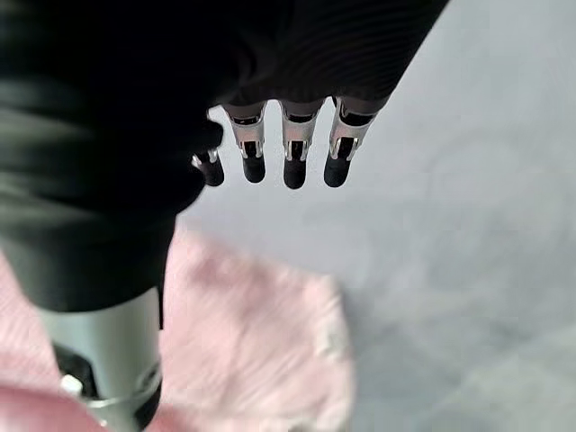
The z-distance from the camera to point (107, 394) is 3.2 inches.
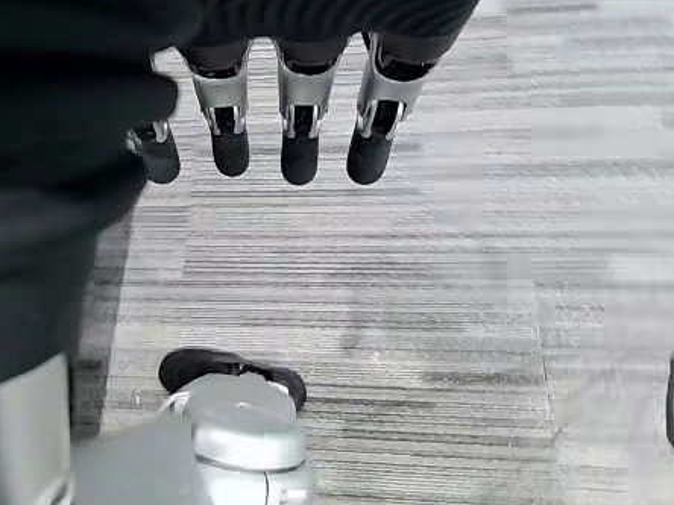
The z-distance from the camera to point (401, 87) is 5.5 inches.
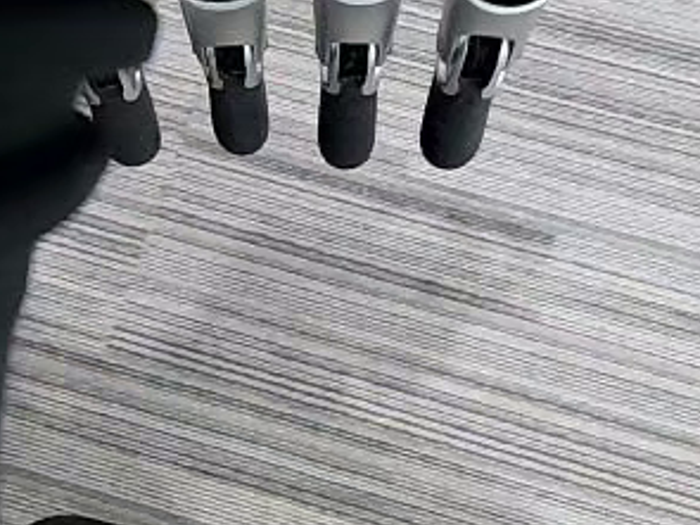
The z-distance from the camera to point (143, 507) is 21.4 inches.
